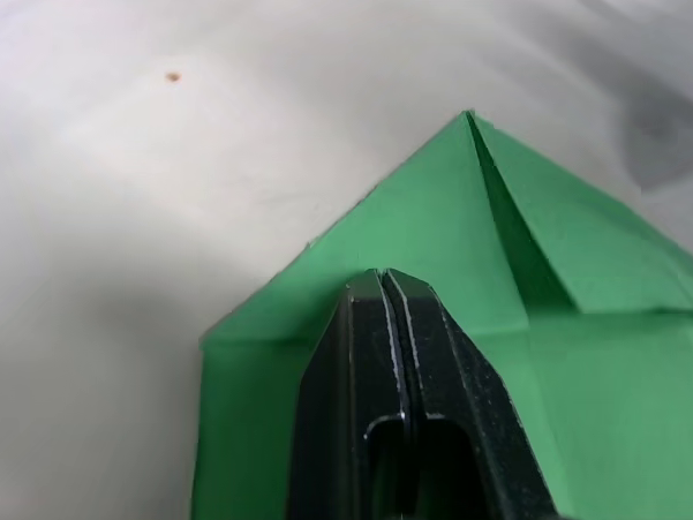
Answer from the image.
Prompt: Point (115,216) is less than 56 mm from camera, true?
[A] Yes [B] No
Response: [B]

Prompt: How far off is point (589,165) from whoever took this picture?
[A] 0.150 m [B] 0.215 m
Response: [A]

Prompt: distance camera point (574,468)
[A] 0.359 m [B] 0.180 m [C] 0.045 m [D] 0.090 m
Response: [D]

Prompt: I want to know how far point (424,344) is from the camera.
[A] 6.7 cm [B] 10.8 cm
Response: [A]

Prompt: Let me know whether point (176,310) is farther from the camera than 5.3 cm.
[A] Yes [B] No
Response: [A]

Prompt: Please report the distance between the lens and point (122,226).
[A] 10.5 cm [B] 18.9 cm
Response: [A]

